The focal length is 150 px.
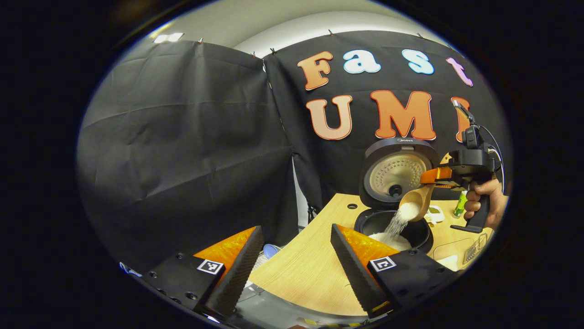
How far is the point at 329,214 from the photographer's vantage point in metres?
0.73

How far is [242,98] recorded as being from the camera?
79.0 cm

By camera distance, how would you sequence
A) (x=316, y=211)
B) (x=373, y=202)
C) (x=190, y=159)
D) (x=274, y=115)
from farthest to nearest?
(x=316, y=211), (x=274, y=115), (x=190, y=159), (x=373, y=202)

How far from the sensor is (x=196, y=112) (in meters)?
0.53

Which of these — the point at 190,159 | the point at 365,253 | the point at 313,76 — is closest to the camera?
the point at 365,253

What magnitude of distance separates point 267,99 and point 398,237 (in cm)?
122.1

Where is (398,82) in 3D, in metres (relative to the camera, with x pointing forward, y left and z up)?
(0.524, -0.615, 0.544)

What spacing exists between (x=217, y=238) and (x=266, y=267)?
371mm

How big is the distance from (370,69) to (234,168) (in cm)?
104.7

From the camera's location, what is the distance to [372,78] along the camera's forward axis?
620mm

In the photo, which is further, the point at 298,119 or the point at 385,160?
the point at 298,119

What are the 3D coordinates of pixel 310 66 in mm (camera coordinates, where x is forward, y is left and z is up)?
(839, -138, 854)

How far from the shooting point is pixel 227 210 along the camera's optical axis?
67.7 cm

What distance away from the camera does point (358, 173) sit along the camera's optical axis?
903 millimetres

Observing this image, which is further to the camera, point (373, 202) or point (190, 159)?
point (190, 159)

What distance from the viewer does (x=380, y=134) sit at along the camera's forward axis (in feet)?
2.34

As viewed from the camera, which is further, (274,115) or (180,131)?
(274,115)

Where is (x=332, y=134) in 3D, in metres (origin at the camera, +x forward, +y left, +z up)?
(0.936, -0.276, 0.247)

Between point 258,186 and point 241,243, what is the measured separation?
0.79 m

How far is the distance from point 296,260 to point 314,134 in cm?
93.5

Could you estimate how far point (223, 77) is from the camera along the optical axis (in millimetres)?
648

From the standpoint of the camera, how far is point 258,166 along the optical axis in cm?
86.5

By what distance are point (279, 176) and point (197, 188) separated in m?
0.64
